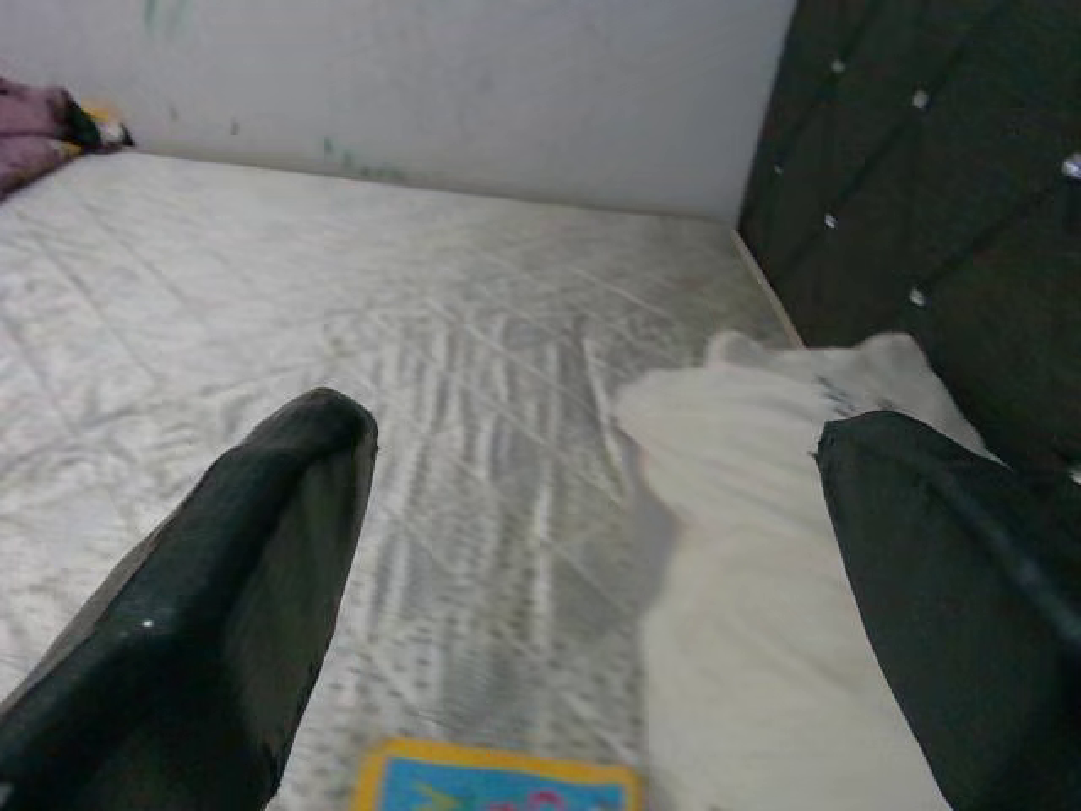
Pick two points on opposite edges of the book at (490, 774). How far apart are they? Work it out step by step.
Physical span ≈ 19.3 cm
Edge pixels: (358, 774), (637, 774)
Apparent span = 637 - 358 = 279 px
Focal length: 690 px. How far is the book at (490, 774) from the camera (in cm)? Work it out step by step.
Distance from the camera = focal length * physical span / apparent span = 690 * 19.3 / 279 = 47.7 cm
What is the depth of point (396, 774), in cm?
46.5
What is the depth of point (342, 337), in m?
0.91
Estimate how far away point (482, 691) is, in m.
0.52
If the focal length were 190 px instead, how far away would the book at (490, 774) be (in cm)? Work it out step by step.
Distance from the camera = focal length * physical span / apparent span = 190 * 19.3 / 279 = 13.1 cm
